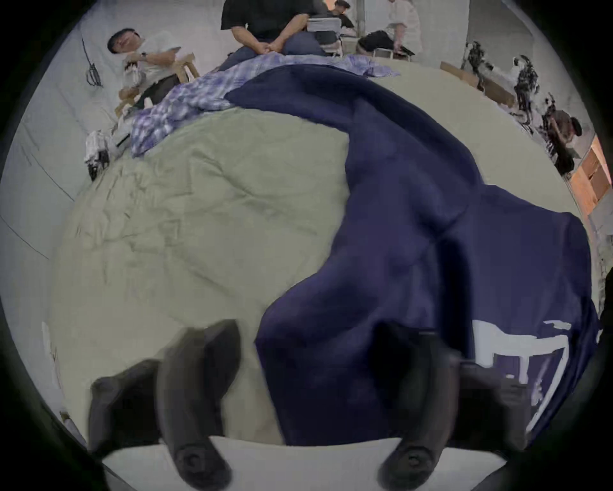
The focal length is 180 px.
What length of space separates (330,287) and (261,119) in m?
0.23

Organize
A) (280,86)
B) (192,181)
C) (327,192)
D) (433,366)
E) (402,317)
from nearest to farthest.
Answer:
(433,366)
(402,317)
(327,192)
(192,181)
(280,86)

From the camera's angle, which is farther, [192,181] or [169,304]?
[192,181]

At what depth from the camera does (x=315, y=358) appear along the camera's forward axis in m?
0.08

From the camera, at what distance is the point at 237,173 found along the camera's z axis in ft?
0.51

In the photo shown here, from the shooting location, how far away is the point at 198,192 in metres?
0.15

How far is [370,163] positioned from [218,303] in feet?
0.50

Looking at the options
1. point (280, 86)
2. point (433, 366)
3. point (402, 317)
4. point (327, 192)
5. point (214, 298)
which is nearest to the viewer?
point (433, 366)

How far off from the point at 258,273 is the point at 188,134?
29.8 cm

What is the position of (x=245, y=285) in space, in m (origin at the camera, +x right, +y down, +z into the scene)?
(-0.039, 0.025, 0.110)

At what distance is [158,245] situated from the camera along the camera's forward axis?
135 mm

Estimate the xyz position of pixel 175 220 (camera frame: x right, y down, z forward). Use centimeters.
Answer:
(-12.5, -2.5, 14.4)

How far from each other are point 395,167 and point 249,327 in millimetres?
152

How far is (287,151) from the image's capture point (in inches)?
6.32

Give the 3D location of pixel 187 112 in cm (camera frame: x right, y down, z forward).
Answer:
(-25.3, -28.5, 26.2)

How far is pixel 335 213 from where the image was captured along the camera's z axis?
124mm

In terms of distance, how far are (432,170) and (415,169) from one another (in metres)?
0.02

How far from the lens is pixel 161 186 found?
17.5 centimetres

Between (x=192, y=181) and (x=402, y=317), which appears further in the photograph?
(x=192, y=181)

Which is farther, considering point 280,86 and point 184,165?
point 280,86

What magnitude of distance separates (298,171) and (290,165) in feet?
0.04

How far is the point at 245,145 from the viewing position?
0.580ft

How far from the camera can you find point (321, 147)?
15.8 centimetres
